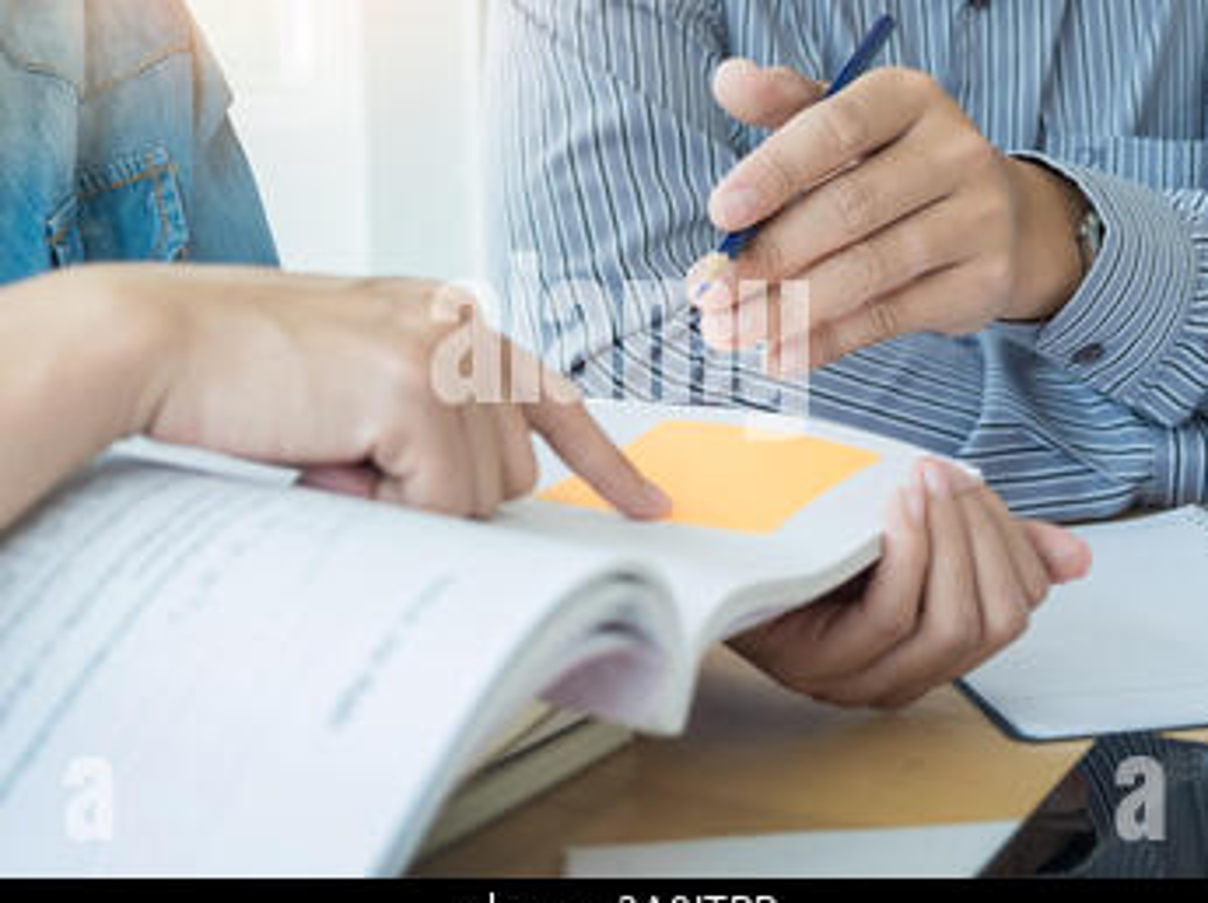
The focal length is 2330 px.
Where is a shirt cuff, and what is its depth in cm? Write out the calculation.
Location: (1122, 288)
Endpoints: (1115, 397), (1132, 183)
Span in the image = √((1132 − 1115)² + (397 − 183)²) = 215 px
Actual span ≈ 8.8 cm
Depth = focal length × actual span ÷ span in the image = 2330 × 8.8 ÷ 215 = 95.4 cm
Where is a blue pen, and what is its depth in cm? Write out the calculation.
Location: (831, 92)
Endpoints: (698, 295), (891, 15)
Span in the image = √((891 − 698)² + (295 − 15)²) = 340 px
Actual span ≈ 12.1 cm
Depth = focal length × actual span ÷ span in the image = 2330 × 12.1 ÷ 340 = 82.9 cm
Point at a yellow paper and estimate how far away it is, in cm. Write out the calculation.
Location: (730, 474)
Endpoints: (540, 495), (877, 460)
Span in the image = √((877 − 540)² + (495 − 460)²) = 339 px
Actual span ≈ 10.5 cm
Depth = focal length × actual span ÷ span in the image = 2330 × 10.5 ÷ 339 = 72.2 cm
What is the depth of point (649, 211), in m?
1.029
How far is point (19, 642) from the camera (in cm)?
58.5
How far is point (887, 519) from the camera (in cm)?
68.3
